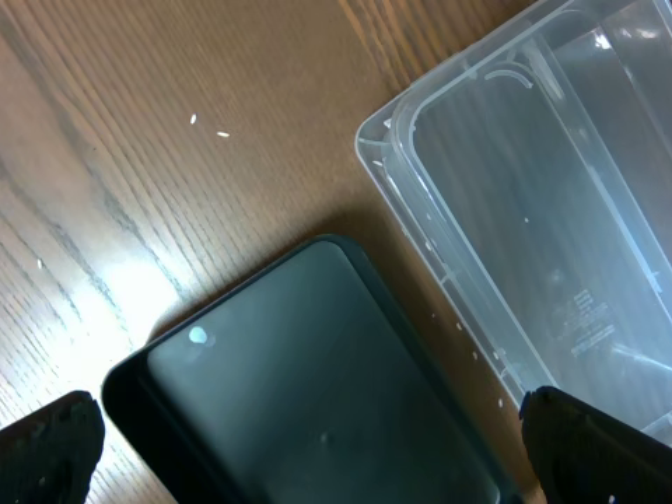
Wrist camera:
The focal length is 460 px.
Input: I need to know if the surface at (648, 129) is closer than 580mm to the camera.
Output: Yes.
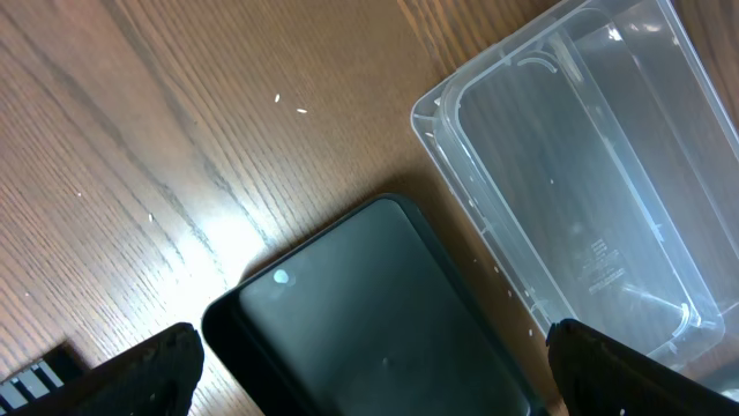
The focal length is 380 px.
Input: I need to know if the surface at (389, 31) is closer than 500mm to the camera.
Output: Yes.
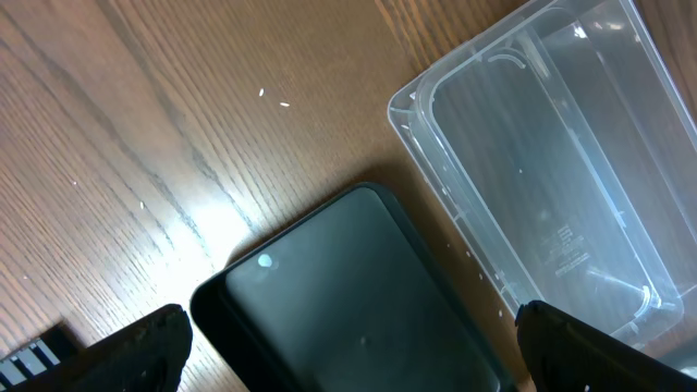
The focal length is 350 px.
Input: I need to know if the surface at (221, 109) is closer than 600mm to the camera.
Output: Yes.
